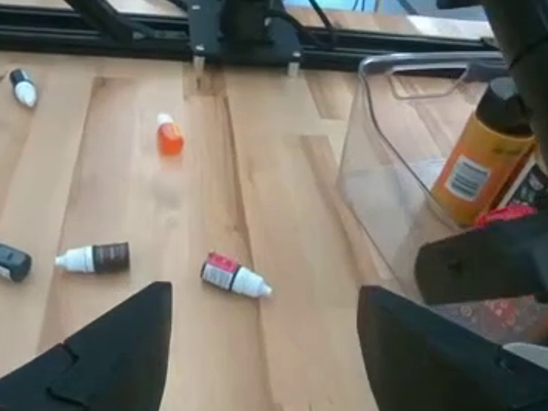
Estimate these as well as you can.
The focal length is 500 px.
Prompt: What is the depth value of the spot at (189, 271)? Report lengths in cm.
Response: Around 34.6 cm.

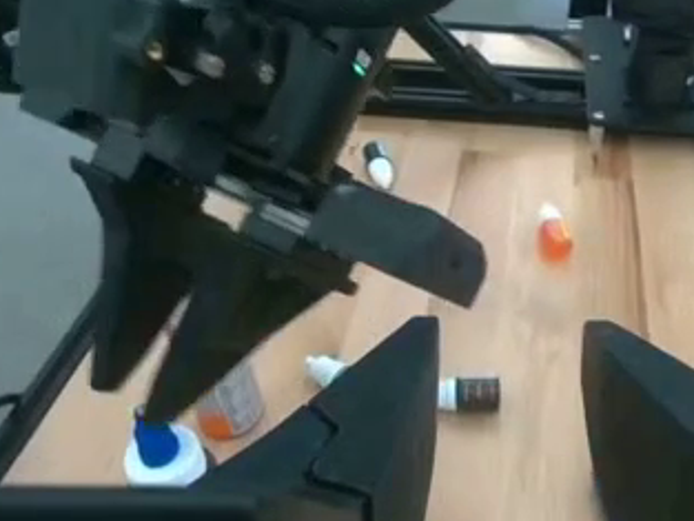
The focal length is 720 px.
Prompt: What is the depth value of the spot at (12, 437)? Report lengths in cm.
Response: Around 41.8 cm.

